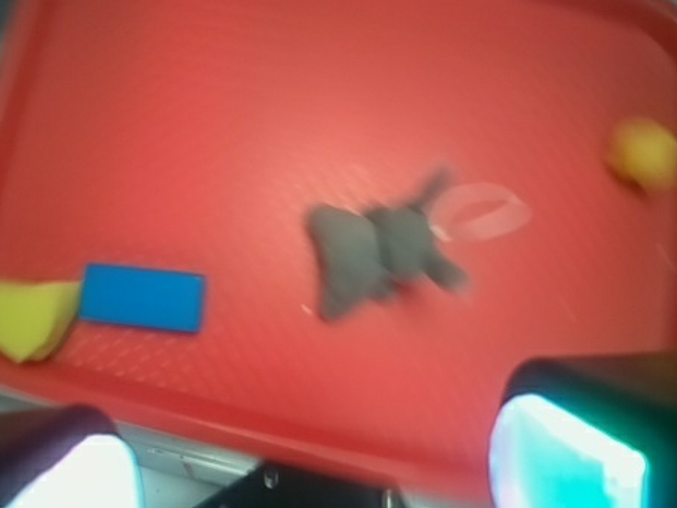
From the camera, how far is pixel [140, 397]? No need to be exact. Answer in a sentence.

That's 24 cm.

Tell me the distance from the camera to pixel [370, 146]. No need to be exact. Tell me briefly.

About 27 cm.

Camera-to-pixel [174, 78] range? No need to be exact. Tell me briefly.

Close to 27 cm.

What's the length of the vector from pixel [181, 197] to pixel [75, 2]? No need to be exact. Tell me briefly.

About 13 cm, straight-line.

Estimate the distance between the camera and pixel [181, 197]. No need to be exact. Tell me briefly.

Around 26 cm.

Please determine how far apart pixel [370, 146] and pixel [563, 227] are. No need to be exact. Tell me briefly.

roughly 11 cm

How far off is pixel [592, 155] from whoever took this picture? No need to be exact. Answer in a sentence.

It's about 28 cm away.

